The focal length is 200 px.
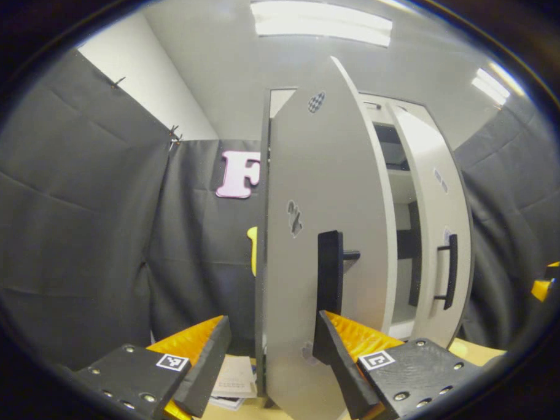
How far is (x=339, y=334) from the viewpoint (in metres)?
0.097

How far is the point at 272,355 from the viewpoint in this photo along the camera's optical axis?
0.282m

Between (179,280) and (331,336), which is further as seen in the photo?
(179,280)

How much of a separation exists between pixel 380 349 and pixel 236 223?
2.948ft

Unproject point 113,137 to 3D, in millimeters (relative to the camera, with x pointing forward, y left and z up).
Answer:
(603, 755, 394)

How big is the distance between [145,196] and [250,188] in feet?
1.851

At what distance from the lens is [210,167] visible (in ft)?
3.409

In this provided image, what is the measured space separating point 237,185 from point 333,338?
98.4 centimetres

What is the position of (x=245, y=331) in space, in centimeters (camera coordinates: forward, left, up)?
(75.7, 15.4, -65.7)

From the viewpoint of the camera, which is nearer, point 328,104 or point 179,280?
point 328,104

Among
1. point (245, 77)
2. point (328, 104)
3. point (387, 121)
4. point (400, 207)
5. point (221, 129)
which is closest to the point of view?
point (328, 104)

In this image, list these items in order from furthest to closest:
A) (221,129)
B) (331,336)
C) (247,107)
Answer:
(221,129) > (247,107) > (331,336)

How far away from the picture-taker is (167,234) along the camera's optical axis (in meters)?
0.868

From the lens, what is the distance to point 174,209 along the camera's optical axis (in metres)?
0.922

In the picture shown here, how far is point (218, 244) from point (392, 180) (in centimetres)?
77.4

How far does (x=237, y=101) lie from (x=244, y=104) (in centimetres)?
9.6

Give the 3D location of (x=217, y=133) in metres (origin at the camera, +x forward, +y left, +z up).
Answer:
(2.752, 0.954, 1.369)

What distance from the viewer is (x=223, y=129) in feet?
8.846

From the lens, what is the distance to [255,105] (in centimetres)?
219.6

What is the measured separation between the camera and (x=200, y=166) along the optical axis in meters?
1.035

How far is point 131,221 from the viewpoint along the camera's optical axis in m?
0.729

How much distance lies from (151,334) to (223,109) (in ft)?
9.103

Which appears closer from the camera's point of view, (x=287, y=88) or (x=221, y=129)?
(x=287, y=88)
